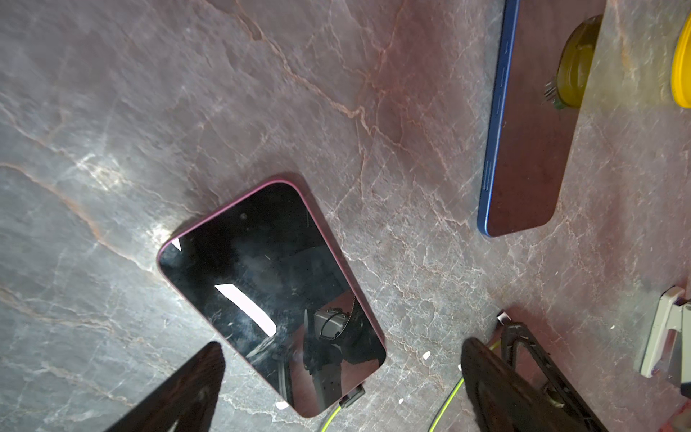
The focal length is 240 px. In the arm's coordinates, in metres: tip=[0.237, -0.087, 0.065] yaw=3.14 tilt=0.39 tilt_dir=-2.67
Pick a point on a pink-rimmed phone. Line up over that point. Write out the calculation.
Pink-rimmed phone: at (269, 284)
Where the gripper would land: (315, 284)
Gap right in the image ≈ -0.024 m
Gap up in the image ≈ 0.005 m
Image right, in the arm's axes = (cos(yaw), sin(yaw)) = (cos(3.14), sin(3.14)) = (-1.000, 0.002)
Image up, in the arm's axes = (-sin(yaw), cos(yaw)) = (-0.002, -1.000)
Move = gap right × image right + gap up × image up = -0.024 × (-1.000, 0.002) + 0.005 × (-0.002, -1.000) = (0.024, -0.005) m
Target = tip + move = (0.237, -0.087) + (0.024, -0.005) = (0.261, -0.092) m
Distance to move = √(0.024² + (-0.005)²) = 0.025 m
Lined up before the move (within 0.02 m)? 0.025 ≥ 0.02, so no
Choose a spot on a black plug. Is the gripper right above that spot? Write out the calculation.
Black plug: at (352, 396)
Where the gripper would land: (315, 284)
Gap right in the image ≈ 0.025 m
Gap up in the image ≈ -0.095 m
Image right, in the arm's axes = (cos(yaw), sin(yaw)) = (cos(3.14), sin(3.14)) = (-1.000, 0.002)
Image up, in the arm's axes = (-sin(yaw), cos(yaw)) = (-0.002, -1.000)
Move = gap right × image right + gap up × image up = 0.025 × (-1.000, 0.002) + (-0.095) × (-0.002, -1.000) = (-0.025, 0.095) m
Target = tip + move = (0.237, -0.087) + (-0.025, 0.095) = (0.212, 0.008) m
Distance to move = √((-0.025)² + 0.095²) = 0.098 m
Lined up (within 0.02 m)? 0.098 ≥ 0.02, so no
